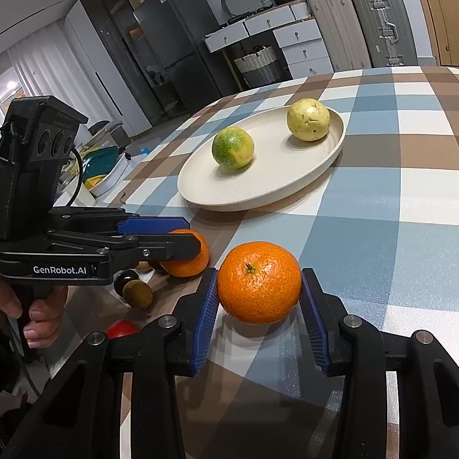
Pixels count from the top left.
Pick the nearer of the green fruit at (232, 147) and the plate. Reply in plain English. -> The nearer to the camera, of the green fruit at (232, 147) and the plate, is the plate.
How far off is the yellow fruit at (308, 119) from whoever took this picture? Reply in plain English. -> The yellow fruit at (308, 119) is at a depth of 23.7 centimetres.
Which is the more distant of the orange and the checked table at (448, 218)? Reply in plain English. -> Of the orange and the checked table, the one farther from the camera is the checked table.
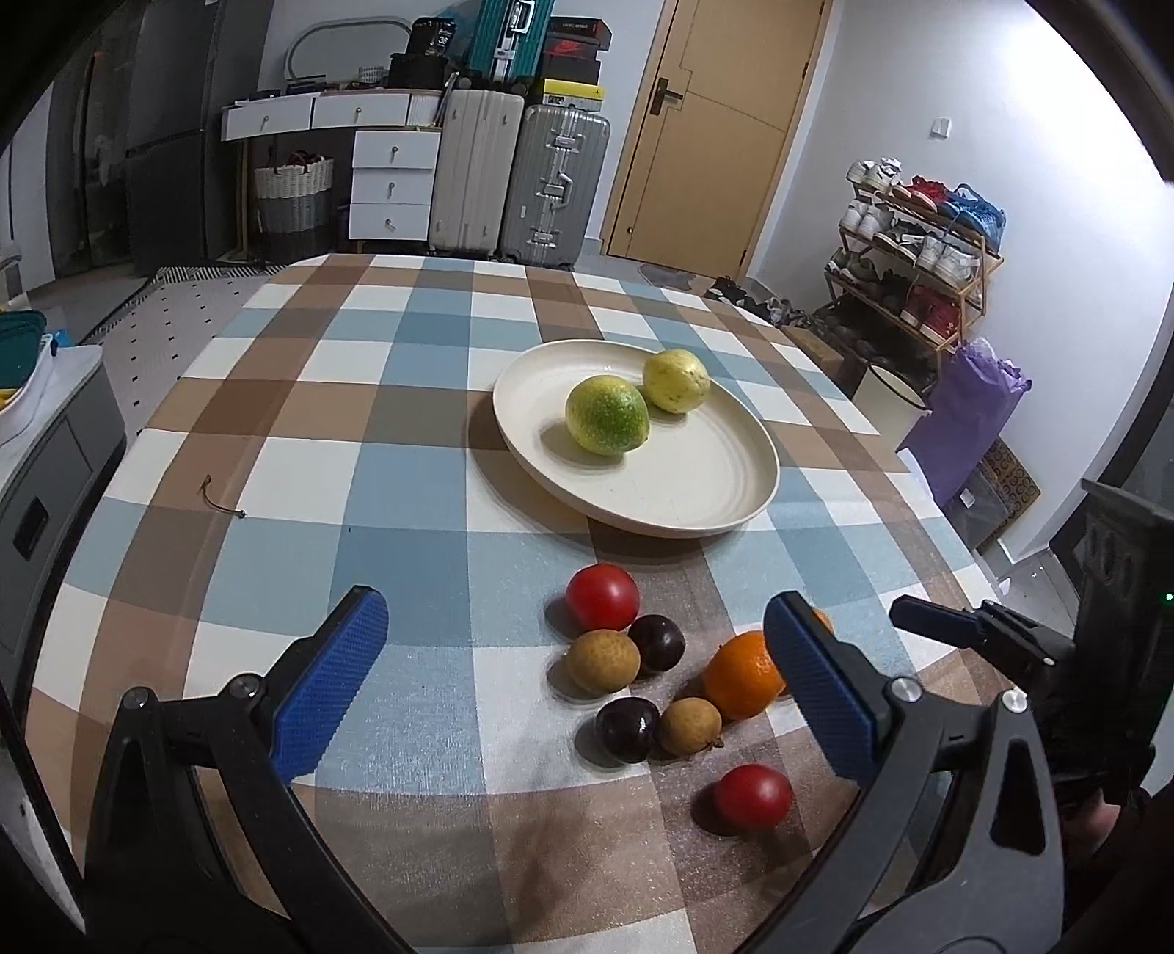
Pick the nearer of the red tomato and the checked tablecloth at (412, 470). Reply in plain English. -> The nearer to the camera, of the red tomato and the checked tablecloth, is the red tomato.
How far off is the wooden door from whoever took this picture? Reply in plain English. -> The wooden door is at a depth of 188.4 centimetres.
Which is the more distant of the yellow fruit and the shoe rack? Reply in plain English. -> Of the yellow fruit and the shoe rack, the one farther from the camera is the shoe rack.
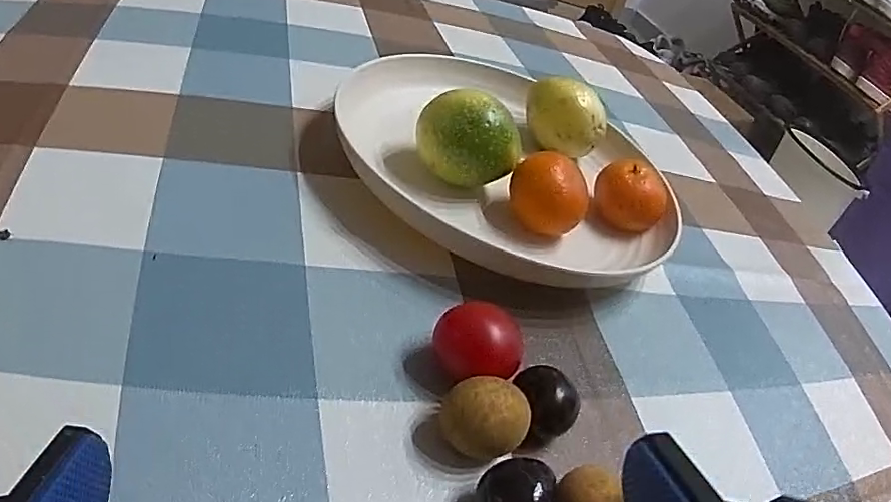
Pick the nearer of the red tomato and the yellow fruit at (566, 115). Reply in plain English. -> The nearer to the camera, of the red tomato and the yellow fruit at (566, 115), is the red tomato.
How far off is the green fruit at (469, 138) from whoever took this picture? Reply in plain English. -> The green fruit at (469, 138) is at a depth of 28.2 centimetres.
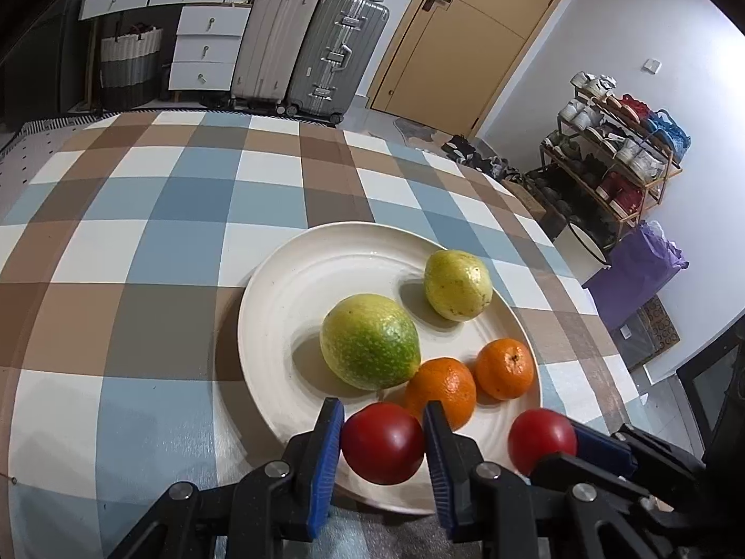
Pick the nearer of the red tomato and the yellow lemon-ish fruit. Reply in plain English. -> The nearer to the camera, of the red tomato and the yellow lemon-ish fruit, is the red tomato.
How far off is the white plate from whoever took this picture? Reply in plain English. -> The white plate is at a depth of 18.2 centimetres.
